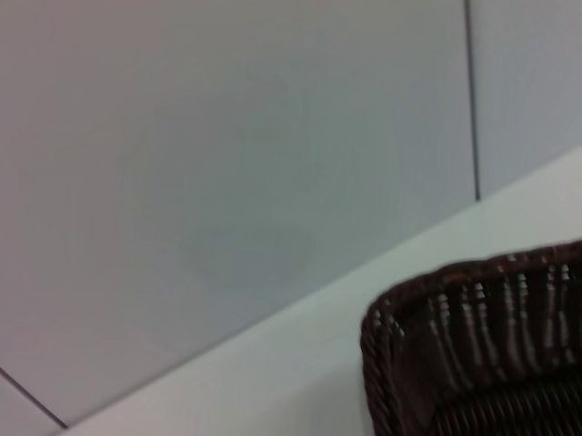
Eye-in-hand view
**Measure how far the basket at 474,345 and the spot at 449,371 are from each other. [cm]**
2.8 cm

